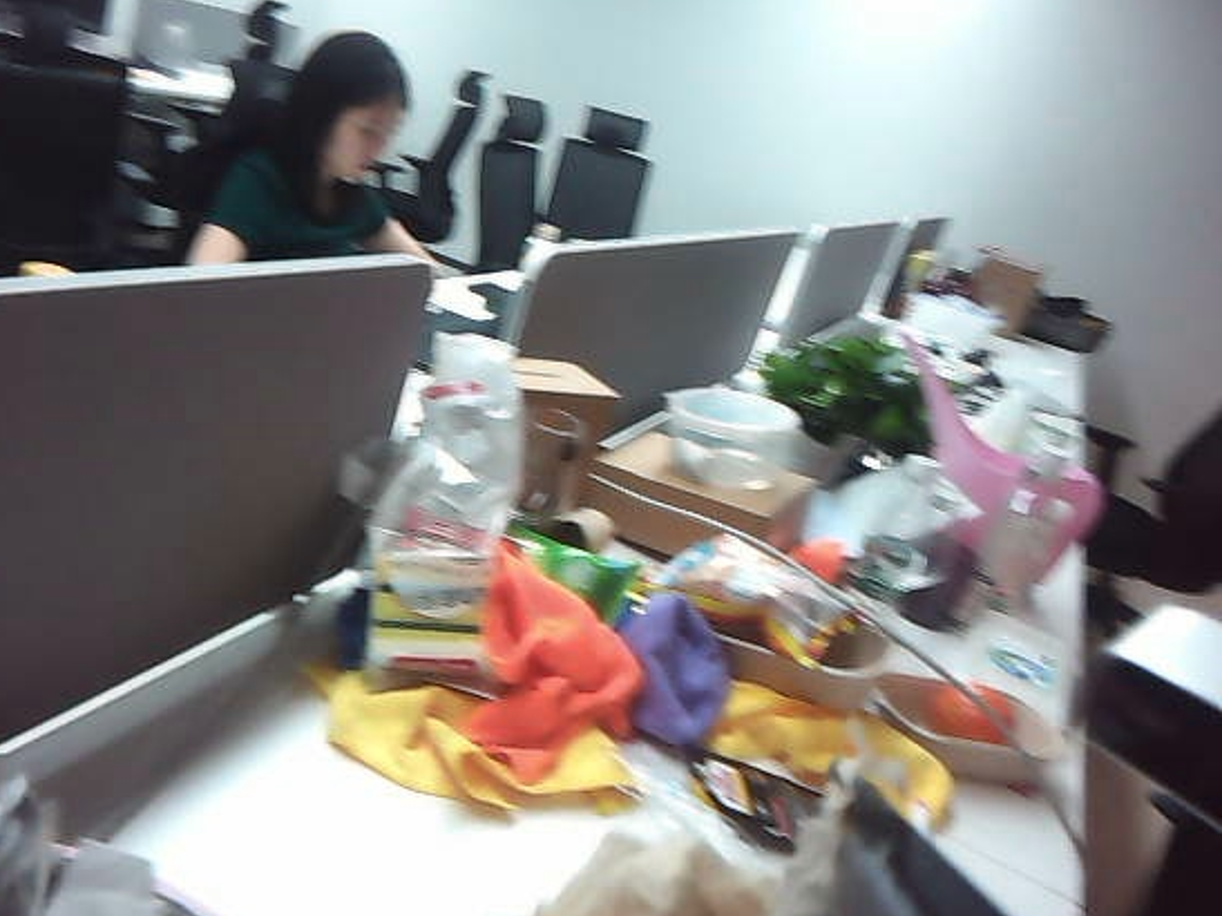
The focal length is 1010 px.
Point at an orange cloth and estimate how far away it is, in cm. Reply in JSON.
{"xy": [568, 671], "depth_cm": 83.9}
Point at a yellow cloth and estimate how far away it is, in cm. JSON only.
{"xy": [771, 727], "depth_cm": 89.3}
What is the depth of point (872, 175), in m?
4.101
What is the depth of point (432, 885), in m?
0.685
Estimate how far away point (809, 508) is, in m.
1.307
